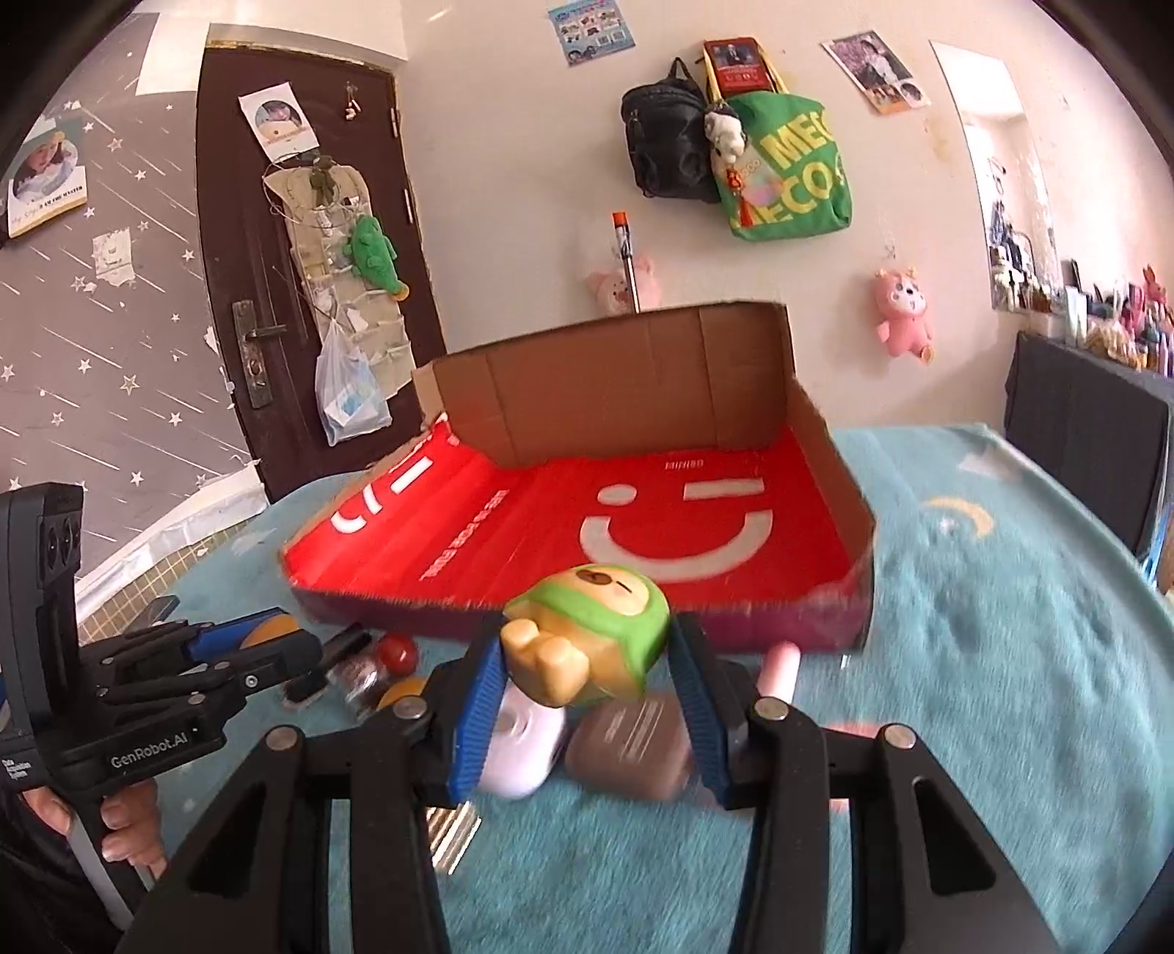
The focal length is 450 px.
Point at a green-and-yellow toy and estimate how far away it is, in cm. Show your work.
Position in the image: (585, 634)
Endpoints: (503, 644), (667, 624)
Apparent size = sqrt((667 - 503)^2 + (644 - 624)^2) = 165 px
Physical size: about 4.1 cm
Distance = focal length * physical size / apparent size = 450 * 4.1 / 165 = 11.2 cm
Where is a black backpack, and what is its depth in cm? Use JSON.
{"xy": [666, 160], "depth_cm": 79.4}
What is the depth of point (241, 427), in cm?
73.2
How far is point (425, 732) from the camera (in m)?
0.07
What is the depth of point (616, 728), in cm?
16.0
